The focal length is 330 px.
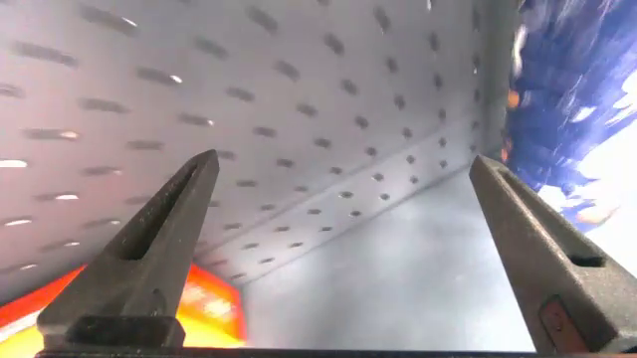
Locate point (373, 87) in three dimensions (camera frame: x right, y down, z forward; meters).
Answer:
(0.028, -0.049, 0.164)

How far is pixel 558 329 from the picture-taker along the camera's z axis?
0.078m

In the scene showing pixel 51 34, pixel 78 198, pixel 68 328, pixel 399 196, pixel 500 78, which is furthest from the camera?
pixel 399 196

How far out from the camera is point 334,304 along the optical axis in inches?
8.62

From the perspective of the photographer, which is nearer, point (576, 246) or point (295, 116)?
point (576, 246)

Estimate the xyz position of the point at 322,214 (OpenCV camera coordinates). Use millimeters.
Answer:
(4, 21, 219)

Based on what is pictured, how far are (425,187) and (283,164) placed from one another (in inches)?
4.60

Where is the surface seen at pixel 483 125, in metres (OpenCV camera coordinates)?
(0.110, -0.038, 0.216)

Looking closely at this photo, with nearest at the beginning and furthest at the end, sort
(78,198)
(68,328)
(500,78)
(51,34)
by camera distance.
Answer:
(68,328) < (51,34) < (78,198) < (500,78)

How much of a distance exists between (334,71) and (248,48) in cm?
4.1

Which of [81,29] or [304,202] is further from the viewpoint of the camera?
[304,202]

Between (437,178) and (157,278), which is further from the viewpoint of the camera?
(437,178)

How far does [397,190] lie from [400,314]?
8.2 cm

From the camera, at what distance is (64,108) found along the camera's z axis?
0.390 feet

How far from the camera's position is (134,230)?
3.33 inches

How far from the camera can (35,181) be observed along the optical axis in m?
0.134

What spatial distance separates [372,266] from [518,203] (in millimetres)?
139

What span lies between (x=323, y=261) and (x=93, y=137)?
16.0 cm

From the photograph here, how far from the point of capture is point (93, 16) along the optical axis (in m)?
0.103

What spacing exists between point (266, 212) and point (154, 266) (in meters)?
0.121

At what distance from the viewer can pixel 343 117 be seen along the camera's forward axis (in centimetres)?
17.0

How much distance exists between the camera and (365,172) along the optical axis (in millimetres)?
206

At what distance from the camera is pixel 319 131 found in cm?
17.1
